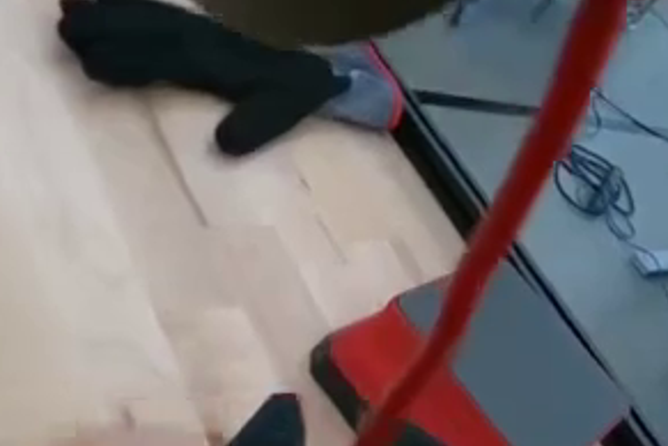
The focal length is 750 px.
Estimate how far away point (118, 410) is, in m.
0.277
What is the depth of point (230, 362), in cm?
31.6
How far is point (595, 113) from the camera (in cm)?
295.9
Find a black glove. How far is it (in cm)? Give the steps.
Location: (145, 44)
Edges: (59, 25), (302, 116)
Size in pixels = sqrt((302 - 59)^2 + (116 - 25)^2) = 259 px
Physical size ≈ 14.5 cm
Depth = focal length * physical size / size in pixels = 750 * 14.5 / 259 = 42.0 cm
